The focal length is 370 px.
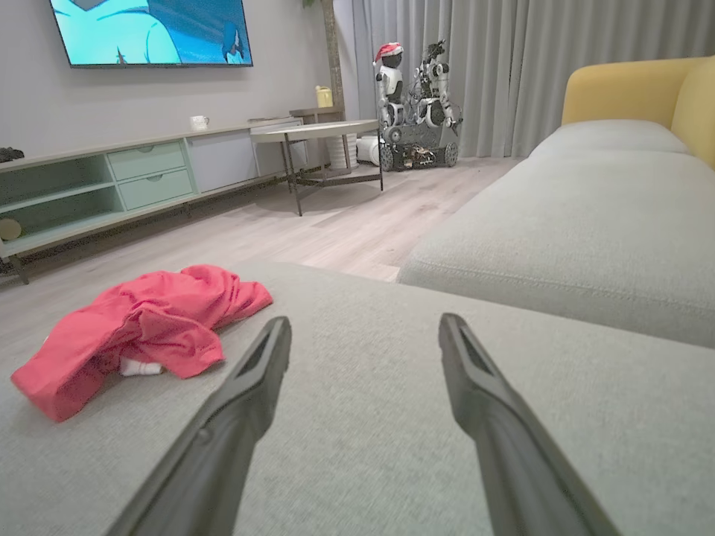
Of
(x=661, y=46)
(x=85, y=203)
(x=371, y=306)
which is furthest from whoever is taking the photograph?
(x=661, y=46)

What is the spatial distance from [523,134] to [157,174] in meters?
2.905

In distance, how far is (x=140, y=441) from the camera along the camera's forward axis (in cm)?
24.8

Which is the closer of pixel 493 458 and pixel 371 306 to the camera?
pixel 493 458

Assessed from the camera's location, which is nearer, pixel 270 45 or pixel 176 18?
pixel 176 18

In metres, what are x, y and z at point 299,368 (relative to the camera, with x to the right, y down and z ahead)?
(-0.048, 0.083, 0.297)

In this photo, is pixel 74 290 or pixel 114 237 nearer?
pixel 74 290

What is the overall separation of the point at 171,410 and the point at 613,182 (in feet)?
3.012

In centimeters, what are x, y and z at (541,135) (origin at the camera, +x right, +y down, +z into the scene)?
(158.0, -113.6, 321.4)

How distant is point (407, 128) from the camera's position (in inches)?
127.79

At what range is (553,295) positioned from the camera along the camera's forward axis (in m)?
0.489

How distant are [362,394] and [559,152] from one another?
129.4 cm

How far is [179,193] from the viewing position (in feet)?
7.008

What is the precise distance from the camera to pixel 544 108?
3.138 m

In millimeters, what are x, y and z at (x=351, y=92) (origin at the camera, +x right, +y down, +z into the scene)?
(-53, -1708, 3734)

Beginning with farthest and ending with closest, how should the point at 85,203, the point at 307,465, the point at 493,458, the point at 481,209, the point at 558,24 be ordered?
1. the point at 558,24
2. the point at 85,203
3. the point at 481,209
4. the point at 307,465
5. the point at 493,458

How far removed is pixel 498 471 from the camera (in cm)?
6.4

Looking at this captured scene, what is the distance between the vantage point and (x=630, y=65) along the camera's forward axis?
7.124 ft

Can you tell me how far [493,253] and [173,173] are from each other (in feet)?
6.651

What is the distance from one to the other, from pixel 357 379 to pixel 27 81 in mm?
2266

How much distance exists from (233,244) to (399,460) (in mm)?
1742

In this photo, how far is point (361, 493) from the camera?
192mm

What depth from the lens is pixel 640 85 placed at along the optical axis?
2.101 meters
